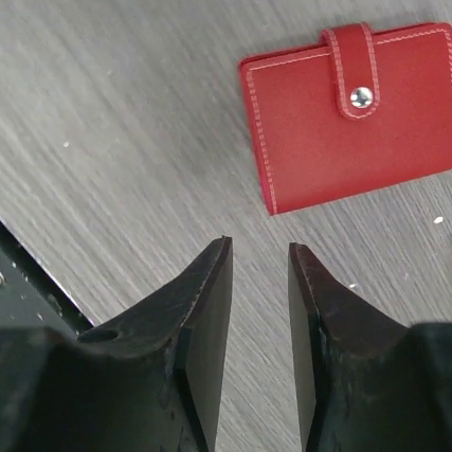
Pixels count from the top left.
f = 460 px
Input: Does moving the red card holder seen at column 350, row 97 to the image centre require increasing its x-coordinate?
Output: no
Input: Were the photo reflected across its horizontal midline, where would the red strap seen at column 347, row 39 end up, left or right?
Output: right
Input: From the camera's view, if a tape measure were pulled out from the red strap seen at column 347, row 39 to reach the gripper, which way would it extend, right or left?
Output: left
